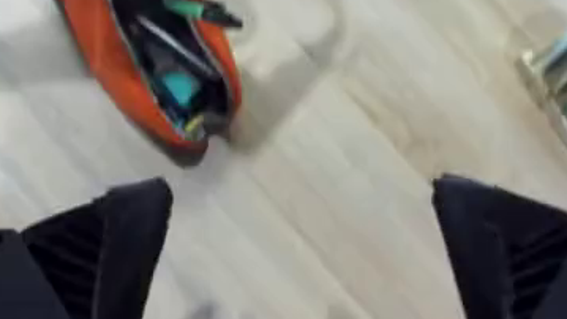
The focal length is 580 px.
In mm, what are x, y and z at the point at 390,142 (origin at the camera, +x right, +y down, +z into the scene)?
(110, -17, 588)

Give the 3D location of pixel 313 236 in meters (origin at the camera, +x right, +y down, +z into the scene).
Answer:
(0.029, 0.073, 0.549)

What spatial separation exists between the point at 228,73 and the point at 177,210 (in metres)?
0.138

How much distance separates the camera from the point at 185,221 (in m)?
0.533

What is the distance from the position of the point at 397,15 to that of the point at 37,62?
1.218 ft

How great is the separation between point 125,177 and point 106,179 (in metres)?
0.017

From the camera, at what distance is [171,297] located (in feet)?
1.683

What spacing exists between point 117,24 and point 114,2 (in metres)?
0.019

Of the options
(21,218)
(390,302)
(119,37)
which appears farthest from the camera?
(390,302)

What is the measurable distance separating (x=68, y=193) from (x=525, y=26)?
1.711ft

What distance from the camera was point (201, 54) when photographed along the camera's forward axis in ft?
1.711

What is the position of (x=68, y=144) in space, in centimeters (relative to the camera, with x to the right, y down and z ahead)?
(-19.6, -1.4, 53.3)

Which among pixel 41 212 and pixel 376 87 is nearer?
pixel 41 212

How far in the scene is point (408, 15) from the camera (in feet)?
2.072

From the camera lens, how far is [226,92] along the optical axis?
0.514 meters

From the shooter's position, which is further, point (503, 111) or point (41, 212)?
point (503, 111)

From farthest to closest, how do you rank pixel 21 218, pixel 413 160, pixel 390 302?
pixel 413 160
pixel 390 302
pixel 21 218

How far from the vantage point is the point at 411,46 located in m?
0.622

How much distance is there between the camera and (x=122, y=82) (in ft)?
1.567

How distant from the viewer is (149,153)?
543 mm

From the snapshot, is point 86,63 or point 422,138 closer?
point 86,63

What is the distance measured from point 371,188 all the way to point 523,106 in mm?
204

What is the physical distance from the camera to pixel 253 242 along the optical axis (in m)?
0.538
